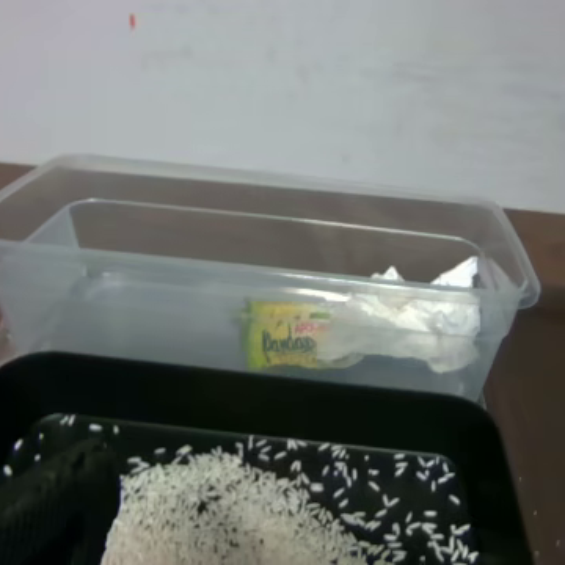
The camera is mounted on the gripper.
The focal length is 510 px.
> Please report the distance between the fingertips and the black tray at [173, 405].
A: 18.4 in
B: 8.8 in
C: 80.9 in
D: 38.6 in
B
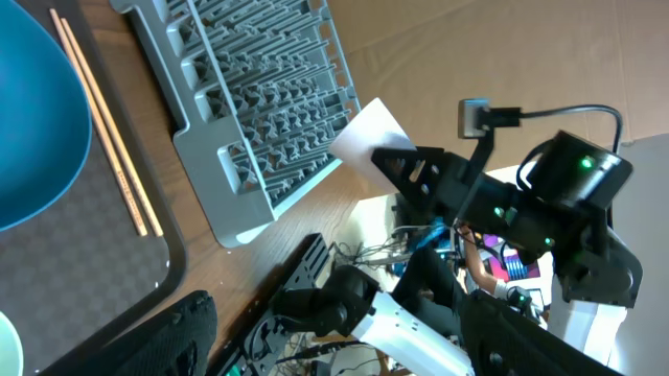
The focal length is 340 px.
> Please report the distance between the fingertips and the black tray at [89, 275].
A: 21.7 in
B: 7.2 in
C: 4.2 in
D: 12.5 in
D
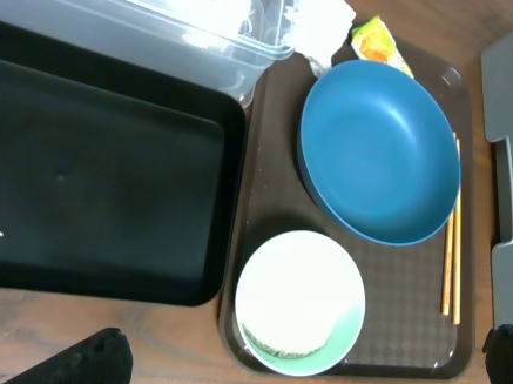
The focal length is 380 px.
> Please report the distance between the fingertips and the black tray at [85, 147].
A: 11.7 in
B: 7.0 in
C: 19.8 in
A
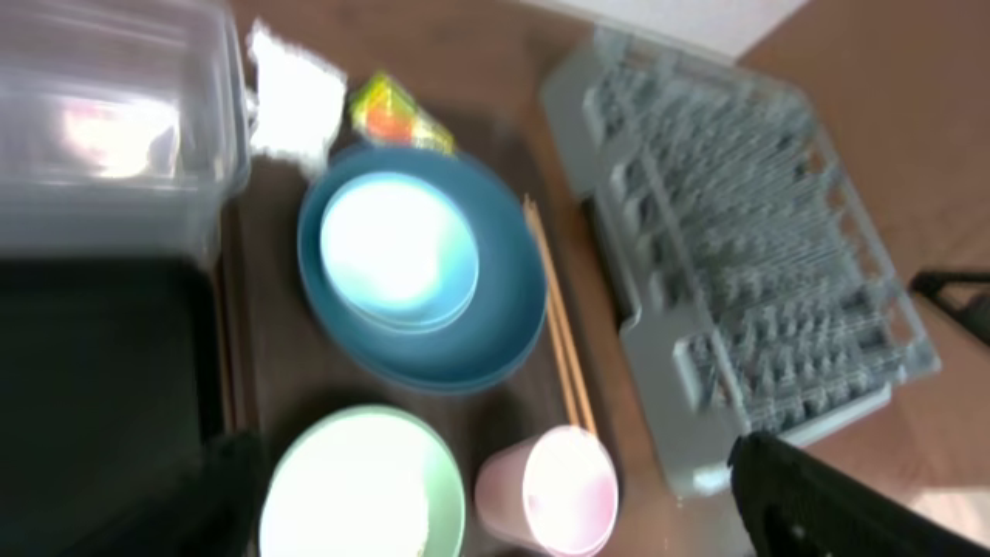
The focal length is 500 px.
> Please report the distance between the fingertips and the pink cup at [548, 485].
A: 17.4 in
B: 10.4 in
B
